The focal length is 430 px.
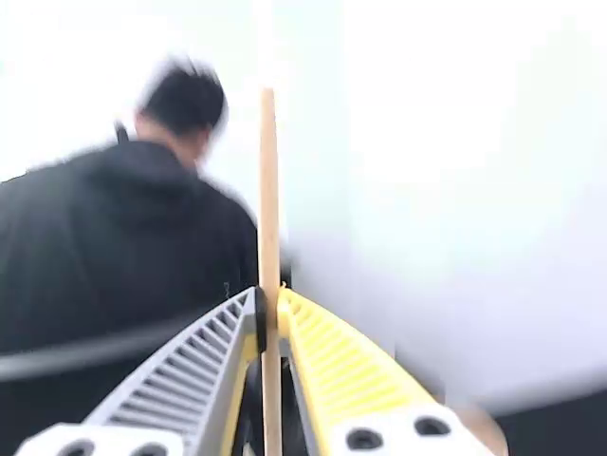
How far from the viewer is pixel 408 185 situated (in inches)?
46.85

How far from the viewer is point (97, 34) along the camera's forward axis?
4.797 feet

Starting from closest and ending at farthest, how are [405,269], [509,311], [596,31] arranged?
[596,31]
[509,311]
[405,269]

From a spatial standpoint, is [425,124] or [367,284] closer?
[425,124]

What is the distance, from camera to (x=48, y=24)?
4.832ft

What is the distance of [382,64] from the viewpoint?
120.4 cm

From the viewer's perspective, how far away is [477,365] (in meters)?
1.047

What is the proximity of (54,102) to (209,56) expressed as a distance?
574 millimetres

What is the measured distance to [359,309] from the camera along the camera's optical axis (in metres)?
1.535

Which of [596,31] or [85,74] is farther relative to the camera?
[85,74]

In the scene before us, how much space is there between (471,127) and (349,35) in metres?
0.575

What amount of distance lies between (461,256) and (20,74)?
1.577 metres

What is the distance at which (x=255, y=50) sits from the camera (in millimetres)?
1413

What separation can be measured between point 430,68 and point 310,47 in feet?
1.597

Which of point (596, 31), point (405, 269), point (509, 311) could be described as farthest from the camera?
point (405, 269)

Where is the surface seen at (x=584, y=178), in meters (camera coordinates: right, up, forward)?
(0.486, 0.087, 0.740)

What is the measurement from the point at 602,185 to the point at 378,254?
0.728m

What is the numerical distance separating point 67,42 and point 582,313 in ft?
5.530

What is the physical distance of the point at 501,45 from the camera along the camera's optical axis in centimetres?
85.8

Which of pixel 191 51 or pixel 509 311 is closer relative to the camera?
pixel 509 311

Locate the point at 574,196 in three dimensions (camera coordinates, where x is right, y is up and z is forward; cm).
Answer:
(48.1, 5.8, 76.2)

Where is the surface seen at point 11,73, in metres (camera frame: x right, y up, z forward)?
(-1.026, 0.547, 1.511)

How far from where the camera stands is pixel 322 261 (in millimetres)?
1524
